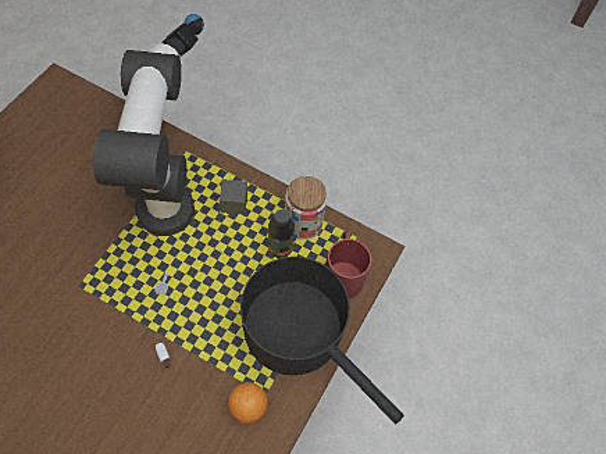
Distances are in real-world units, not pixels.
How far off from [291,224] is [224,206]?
0.591 feet

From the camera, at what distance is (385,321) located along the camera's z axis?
75.25 inches

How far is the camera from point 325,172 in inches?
84.94

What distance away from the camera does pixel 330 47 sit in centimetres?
243.9

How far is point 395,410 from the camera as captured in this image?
1026 millimetres

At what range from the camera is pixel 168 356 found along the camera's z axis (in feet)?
3.872

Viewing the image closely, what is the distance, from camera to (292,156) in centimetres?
218.3

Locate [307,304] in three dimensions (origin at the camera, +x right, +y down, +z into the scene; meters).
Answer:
(0.010, 0.157, 1.253)

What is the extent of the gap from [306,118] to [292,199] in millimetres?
1103

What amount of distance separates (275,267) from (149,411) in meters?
0.352

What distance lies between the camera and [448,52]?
246.3cm

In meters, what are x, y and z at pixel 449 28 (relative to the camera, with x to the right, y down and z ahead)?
(0.600, -0.813, 2.527)

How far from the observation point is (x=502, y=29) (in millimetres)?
2539

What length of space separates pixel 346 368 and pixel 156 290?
0.425 metres

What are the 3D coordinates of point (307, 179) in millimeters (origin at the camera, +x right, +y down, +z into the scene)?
(10, -95, 1241)

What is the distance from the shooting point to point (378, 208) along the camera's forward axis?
2100mm
